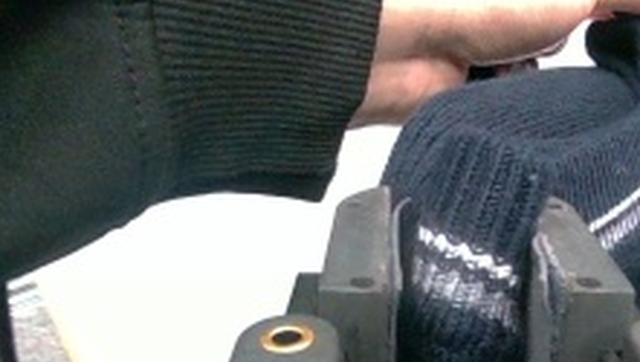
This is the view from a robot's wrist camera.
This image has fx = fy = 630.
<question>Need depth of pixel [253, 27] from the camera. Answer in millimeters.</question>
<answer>142</answer>
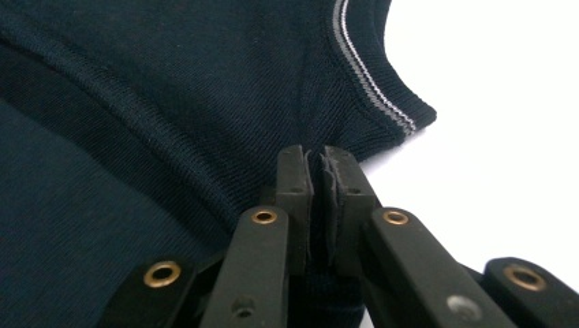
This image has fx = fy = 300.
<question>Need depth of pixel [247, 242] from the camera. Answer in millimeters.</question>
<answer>65</answer>
